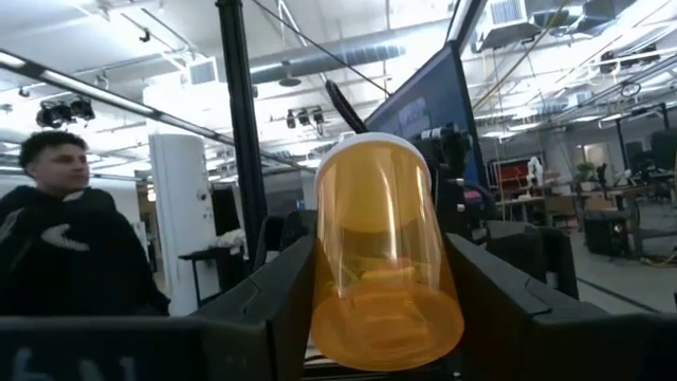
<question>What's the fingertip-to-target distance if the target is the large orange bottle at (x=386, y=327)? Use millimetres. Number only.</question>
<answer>30</answer>
